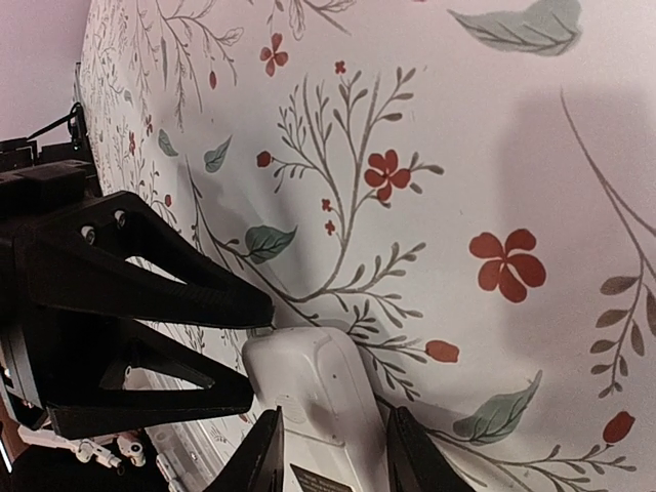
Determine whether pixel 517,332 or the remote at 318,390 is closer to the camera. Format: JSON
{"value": "pixel 517,332"}
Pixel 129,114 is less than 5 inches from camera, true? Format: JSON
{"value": false}
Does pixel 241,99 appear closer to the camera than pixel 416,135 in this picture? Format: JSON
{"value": false}
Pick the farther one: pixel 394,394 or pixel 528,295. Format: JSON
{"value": "pixel 394,394"}
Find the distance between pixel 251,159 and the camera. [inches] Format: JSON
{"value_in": 4.8}
